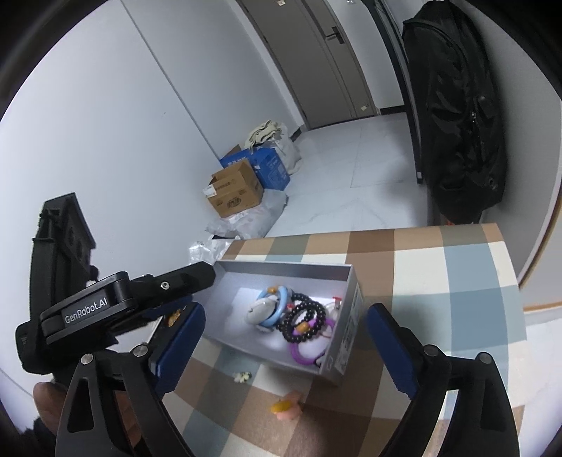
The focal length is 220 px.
[INFO] spatial distance the point at (132, 218) to the point at (193, 325) (cm): 99
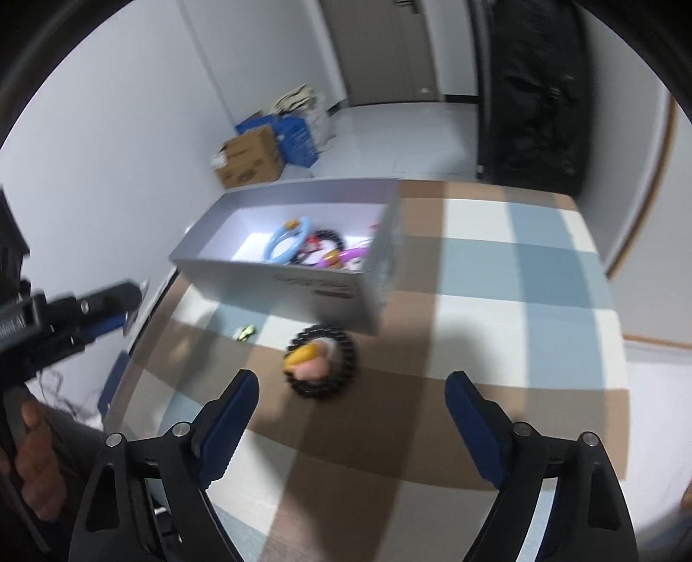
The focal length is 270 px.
[INFO] spatial distance the point at (227, 102) to the point at (211, 411) (cm): 145
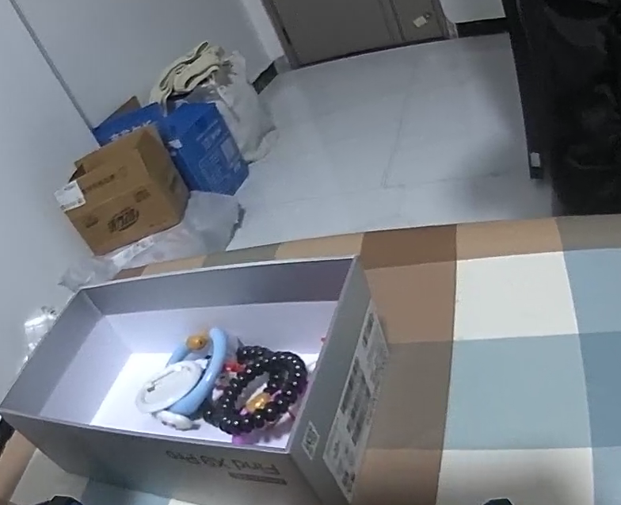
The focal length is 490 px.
[INFO] spatial distance the point at (24, 343) to the point at (135, 210) (cm): 41
